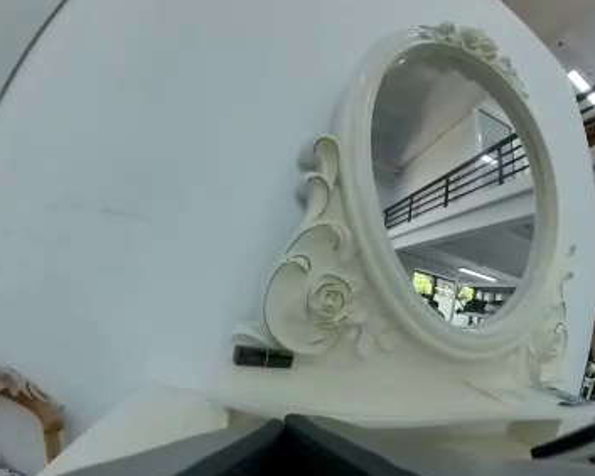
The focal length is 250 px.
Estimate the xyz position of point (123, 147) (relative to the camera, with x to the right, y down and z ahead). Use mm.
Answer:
(-285, -162, 374)

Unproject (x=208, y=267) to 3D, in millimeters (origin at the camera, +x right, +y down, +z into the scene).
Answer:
(-131, 41, 358)

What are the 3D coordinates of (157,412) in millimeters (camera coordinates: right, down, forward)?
(-170, 205, 234)

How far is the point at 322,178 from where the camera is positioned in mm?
349

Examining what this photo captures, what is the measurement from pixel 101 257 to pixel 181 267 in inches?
5.36

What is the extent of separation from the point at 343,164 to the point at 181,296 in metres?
0.299

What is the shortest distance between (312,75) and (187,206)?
1.052ft

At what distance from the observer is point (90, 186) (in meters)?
0.354

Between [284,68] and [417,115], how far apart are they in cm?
26.6

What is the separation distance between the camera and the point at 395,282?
0.333 metres

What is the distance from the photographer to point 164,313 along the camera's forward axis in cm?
33.6

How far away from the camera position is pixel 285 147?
1.338ft

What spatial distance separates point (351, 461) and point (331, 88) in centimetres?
51.0

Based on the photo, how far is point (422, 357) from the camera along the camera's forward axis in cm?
33.6

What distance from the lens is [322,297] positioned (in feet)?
1.020

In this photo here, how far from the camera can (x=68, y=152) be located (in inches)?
14.12

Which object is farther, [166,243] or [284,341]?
[166,243]

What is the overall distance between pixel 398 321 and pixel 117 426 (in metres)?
0.380

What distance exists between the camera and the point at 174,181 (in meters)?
0.375

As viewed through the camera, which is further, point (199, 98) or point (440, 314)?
point (199, 98)

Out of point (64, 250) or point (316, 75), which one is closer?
point (64, 250)
